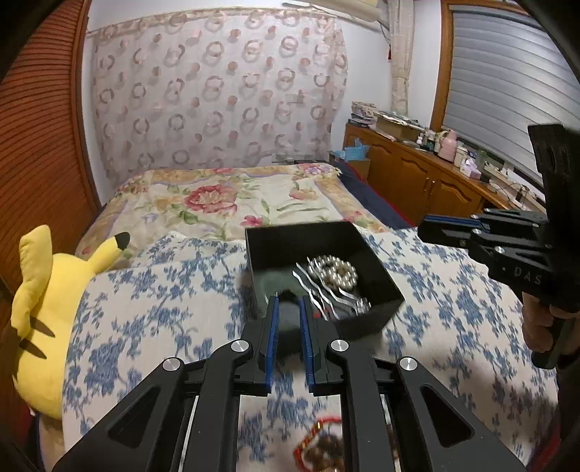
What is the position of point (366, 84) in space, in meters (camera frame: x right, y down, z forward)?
(0.775, -1.652, 1.722)

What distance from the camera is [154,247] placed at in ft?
1.91

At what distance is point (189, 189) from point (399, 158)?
4.818 ft

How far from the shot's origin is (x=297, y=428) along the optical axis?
0.446ft

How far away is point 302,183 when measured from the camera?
1165 mm

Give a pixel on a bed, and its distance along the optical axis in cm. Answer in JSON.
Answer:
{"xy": [218, 203], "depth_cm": 94.6}

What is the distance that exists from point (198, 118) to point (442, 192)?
6.341 ft

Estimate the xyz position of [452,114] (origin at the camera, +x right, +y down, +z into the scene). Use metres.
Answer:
(1.367, -1.118, 1.249)

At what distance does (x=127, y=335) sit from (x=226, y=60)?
1.98 metres

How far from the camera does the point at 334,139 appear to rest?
2059mm

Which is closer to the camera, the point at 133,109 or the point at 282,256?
the point at 282,256

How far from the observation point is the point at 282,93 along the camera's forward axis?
5.312 feet

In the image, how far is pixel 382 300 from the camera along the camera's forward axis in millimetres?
208

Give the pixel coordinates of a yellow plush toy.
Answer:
(47, 309)

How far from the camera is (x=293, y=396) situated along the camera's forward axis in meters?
0.16

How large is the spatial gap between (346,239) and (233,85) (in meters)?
1.86

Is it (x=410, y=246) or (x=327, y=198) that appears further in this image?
(x=327, y=198)

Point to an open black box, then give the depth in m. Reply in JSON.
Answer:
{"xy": [366, 251], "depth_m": 0.236}

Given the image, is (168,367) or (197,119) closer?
(168,367)

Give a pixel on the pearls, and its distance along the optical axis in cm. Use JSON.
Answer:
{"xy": [337, 272], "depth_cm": 25.3}

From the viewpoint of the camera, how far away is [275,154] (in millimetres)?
1980
